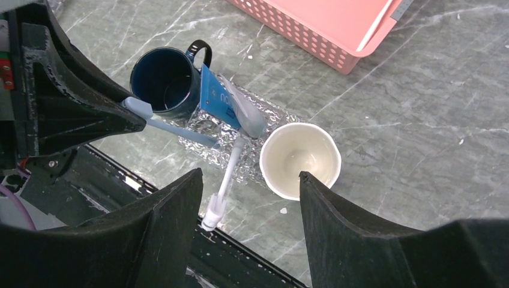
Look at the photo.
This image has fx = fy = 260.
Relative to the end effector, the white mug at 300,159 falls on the right.
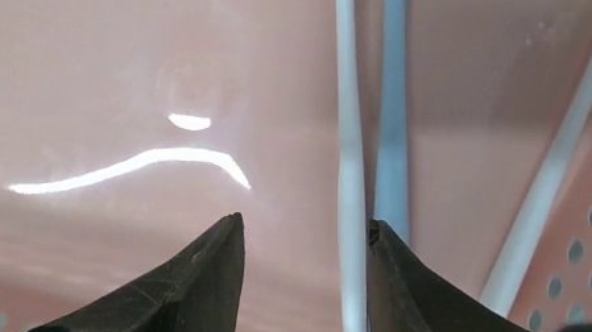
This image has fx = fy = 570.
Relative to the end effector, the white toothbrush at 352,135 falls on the right.
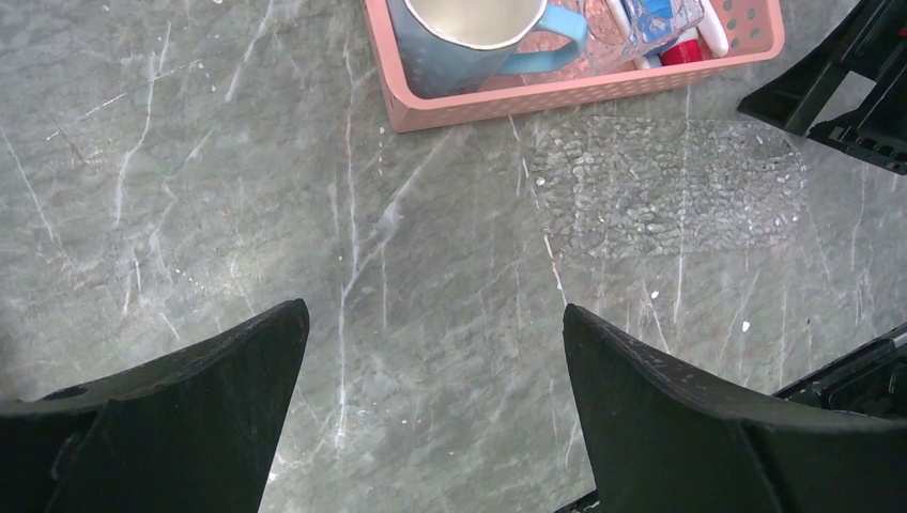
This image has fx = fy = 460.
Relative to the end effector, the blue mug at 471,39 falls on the right.
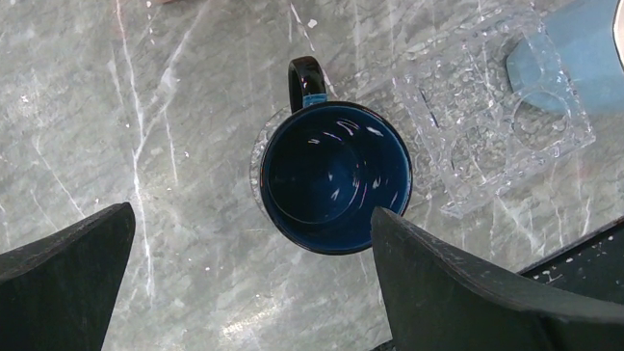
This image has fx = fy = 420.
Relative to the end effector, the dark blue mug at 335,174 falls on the right.
